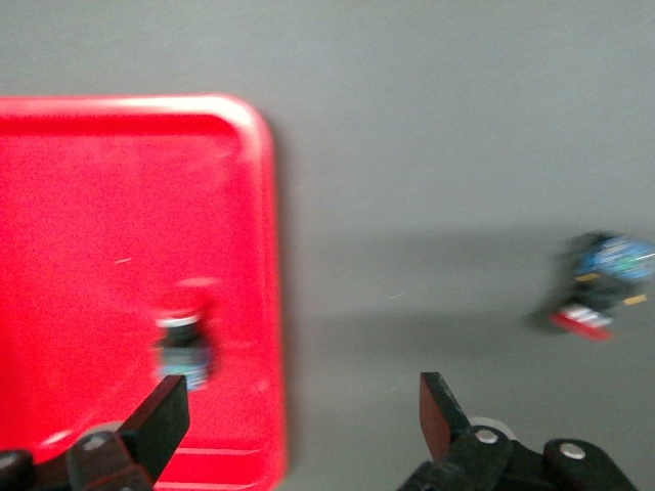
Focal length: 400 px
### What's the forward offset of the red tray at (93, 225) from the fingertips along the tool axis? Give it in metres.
Around 0.164 m to go.

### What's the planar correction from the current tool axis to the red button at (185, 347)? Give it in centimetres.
Move 10.5 cm left and 2.8 cm down.

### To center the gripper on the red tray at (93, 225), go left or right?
Confirmed: left.

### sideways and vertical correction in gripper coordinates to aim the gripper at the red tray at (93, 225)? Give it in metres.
It's 0.184 m left and 0.068 m up in the gripper's frame.

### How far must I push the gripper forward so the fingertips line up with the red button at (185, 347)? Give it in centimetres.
About 14.8 cm.

